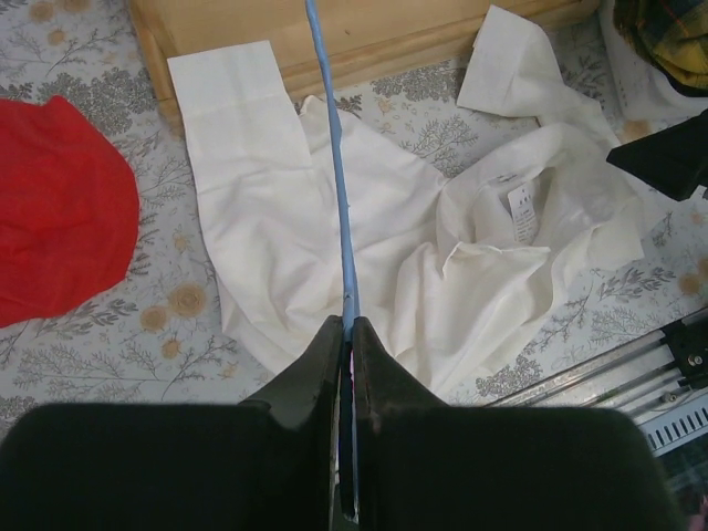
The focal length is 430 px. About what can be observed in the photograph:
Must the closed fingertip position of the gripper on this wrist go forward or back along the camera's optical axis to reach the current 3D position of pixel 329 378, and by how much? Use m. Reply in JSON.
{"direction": "back", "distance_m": 0.056}

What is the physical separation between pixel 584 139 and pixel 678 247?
208 mm

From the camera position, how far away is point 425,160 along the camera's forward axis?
52.6 cm

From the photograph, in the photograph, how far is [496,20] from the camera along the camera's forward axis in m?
0.51

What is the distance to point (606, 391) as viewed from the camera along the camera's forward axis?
50.5cm

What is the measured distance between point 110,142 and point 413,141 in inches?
14.23

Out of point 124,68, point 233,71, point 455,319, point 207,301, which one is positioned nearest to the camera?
point 455,319

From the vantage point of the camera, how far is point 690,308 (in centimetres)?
53.2

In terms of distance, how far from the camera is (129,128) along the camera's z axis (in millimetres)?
504

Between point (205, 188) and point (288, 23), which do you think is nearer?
point (205, 188)

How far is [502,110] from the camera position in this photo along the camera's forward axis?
0.53m

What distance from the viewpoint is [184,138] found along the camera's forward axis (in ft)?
1.67

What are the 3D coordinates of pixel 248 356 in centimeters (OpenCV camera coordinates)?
(-12.0, 9.4, 47.4)

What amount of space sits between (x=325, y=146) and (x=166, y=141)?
0.621ft

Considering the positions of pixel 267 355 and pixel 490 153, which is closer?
pixel 267 355

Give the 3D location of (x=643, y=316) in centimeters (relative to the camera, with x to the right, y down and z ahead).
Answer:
(35.3, 5.6, 52.4)

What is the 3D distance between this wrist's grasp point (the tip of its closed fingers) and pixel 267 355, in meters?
0.30

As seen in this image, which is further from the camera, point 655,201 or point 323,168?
point 655,201

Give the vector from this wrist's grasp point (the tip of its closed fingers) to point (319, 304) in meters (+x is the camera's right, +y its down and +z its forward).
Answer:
(-0.035, 0.015, 0.288)

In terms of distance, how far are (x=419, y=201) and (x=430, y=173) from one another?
3.9 cm

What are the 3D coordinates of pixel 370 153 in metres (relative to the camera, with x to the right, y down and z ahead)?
(0.016, -0.142, 0.516)

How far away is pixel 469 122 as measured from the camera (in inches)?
21.46

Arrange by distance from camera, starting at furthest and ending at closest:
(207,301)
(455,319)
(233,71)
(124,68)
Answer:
(124,68) → (207,301) → (233,71) → (455,319)

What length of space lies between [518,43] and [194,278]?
0.47 meters

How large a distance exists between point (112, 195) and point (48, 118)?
0.11 m

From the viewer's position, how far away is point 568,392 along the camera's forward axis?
1.642 ft

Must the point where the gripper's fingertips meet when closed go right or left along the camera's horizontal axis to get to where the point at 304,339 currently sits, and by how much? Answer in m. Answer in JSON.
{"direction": "left", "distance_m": 0.046}
